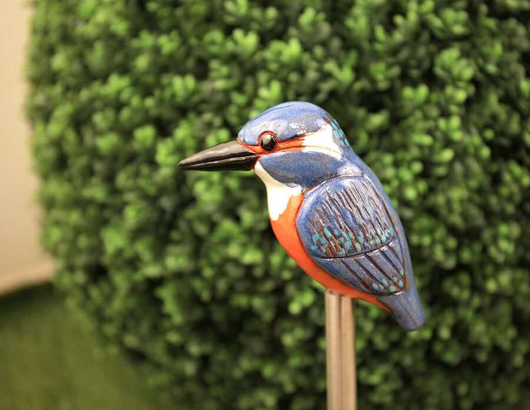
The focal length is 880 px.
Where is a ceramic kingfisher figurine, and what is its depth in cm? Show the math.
Position in the image: (325, 205)
Edge pixels: (251, 121), (424, 320)
Span in pixels = sqrt((424 - 251)^2 + (320 - 121)^2) = 264 px
True span: about 16.0 cm
Depth = focal length * true span / span in pixels = 880 * 16.0 / 264 = 53.3 cm
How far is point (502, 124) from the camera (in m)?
0.685
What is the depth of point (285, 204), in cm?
53.8
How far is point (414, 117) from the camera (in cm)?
66.5
